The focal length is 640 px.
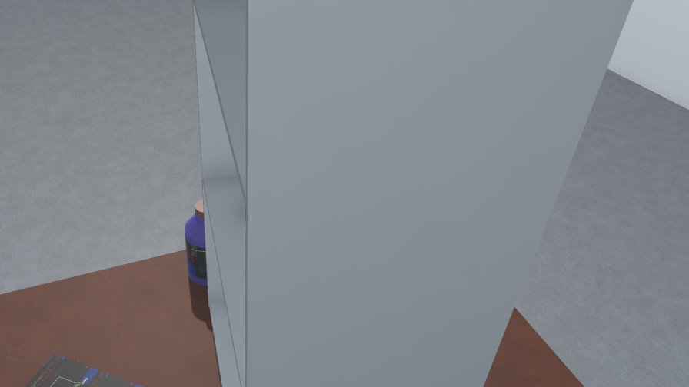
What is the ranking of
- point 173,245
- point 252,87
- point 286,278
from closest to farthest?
point 252,87 < point 286,278 < point 173,245

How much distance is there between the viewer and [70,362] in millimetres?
835

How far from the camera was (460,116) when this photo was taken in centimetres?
40.2

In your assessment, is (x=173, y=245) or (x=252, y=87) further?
(x=173, y=245)

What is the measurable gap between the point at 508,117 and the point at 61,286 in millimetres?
774

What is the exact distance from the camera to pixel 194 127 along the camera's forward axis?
8.941 ft

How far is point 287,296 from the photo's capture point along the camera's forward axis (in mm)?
463

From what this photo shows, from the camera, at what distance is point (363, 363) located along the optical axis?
1.779 ft

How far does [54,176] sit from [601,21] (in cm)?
234.3

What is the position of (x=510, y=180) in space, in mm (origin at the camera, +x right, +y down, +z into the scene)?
(118, -9, 452)

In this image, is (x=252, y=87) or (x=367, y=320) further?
(x=367, y=320)

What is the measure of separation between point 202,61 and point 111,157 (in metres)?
1.955

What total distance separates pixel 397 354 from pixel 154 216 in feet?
6.091

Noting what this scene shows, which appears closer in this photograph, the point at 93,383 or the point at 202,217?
the point at 93,383

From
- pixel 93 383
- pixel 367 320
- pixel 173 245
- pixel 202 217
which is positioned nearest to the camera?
pixel 367 320

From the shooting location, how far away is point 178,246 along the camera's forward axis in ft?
7.058

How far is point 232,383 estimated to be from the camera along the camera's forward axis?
838 mm

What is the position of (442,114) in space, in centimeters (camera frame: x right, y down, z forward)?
(6.1, -4.9, 39.7)

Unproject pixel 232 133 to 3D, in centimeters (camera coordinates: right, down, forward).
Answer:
(-8.1, -4.3, 46.3)

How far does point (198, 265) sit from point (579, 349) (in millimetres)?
1436

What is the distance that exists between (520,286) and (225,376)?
0.464 meters

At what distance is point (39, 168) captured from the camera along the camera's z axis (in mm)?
2405

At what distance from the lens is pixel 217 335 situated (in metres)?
0.897
